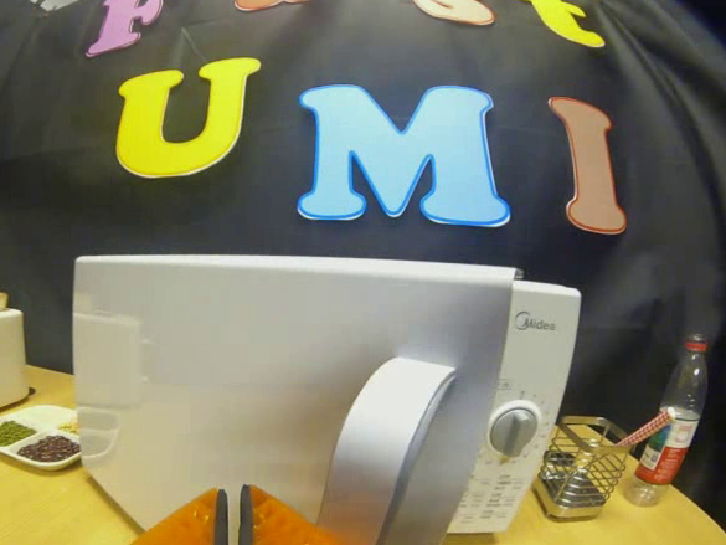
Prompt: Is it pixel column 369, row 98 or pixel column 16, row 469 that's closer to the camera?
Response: Pixel column 16, row 469.

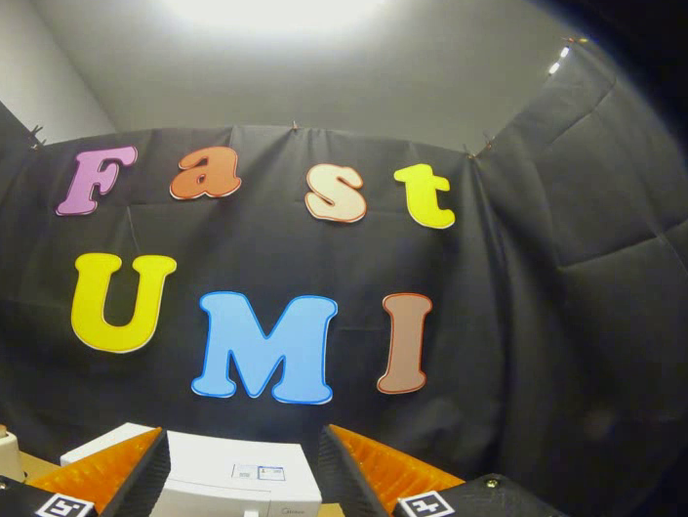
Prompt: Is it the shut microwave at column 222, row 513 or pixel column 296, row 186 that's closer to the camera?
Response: The shut microwave at column 222, row 513.

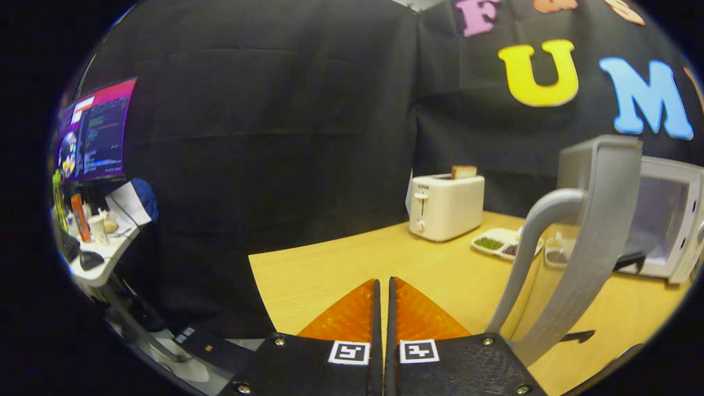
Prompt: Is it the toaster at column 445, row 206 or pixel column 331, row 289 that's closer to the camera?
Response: Pixel column 331, row 289.

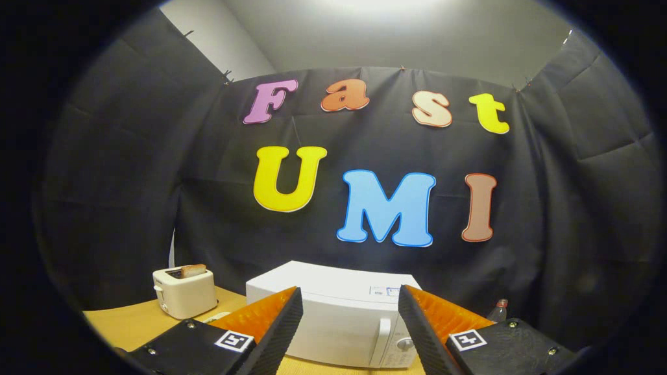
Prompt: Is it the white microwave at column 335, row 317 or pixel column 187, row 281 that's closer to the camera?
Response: The white microwave at column 335, row 317.

